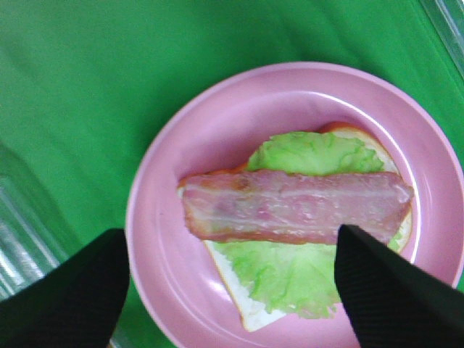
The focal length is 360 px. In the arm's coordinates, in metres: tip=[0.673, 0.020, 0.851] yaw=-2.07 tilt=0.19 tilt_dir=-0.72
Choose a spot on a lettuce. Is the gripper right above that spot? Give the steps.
Lettuce: pixel (288, 277)
Going straight down, the gripper lands at: (220, 183)
Gap right in the picture ≈ 0.043 m
Gap up in the picture ≈ -0.061 m
Picture right, in the arm's axes = (cos(yaw), sin(yaw)) = (cos(-2.07), sin(-2.07)) = (-0.479, -0.878)
Picture up, in the arm's axes = (-sin(yaw), cos(yaw)) = (0.878, -0.479)
Move = gap right × picture right + gap up × picture up = 0.043 × (-0.479, -0.878) + (-0.061) × (0.878, -0.479) = (-0.074, -0.009) m
Target = tip + move = (0.673, 0.020) + (-0.074, -0.009) = (0.599, 0.011) m
Distance to move = √((-0.074)² + (-0.009)²) = 0.075 m
Lined up (within 0.02 m)? 0.075 ≥ 0.02, so no
